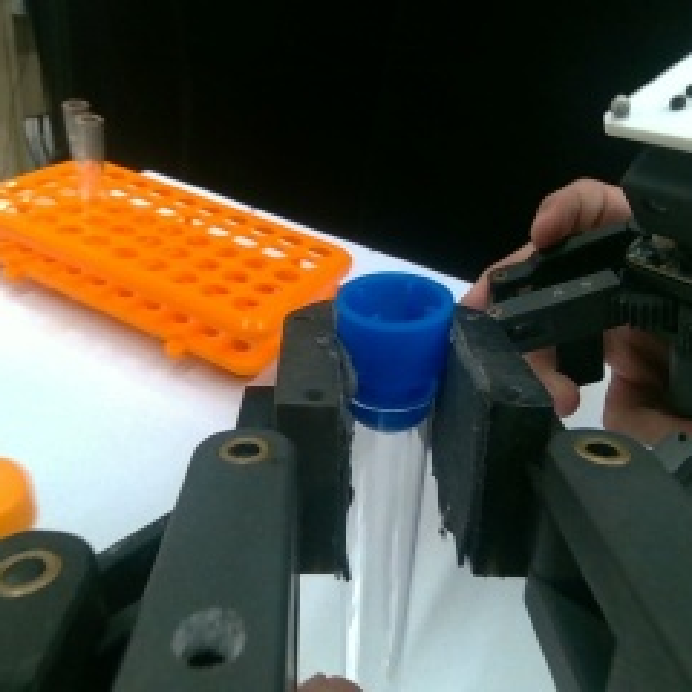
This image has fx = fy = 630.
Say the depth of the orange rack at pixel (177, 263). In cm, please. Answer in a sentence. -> The orange rack at pixel (177, 263) is at a depth of 38 cm.
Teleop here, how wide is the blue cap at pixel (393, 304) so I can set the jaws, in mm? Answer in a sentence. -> For the blue cap at pixel (393, 304), the width is 15 mm.
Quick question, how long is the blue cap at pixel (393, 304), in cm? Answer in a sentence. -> In the real world, the longest dimension of the blue cap at pixel (393, 304) is about 3 cm.
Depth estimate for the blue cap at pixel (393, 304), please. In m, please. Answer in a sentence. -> From where the picture was taken, the blue cap at pixel (393, 304) is about 0.11 m away.
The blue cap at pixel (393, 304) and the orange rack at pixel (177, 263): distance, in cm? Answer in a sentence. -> distance from the blue cap at pixel (393, 304) to the orange rack at pixel (177, 263) is roughly 29 cm
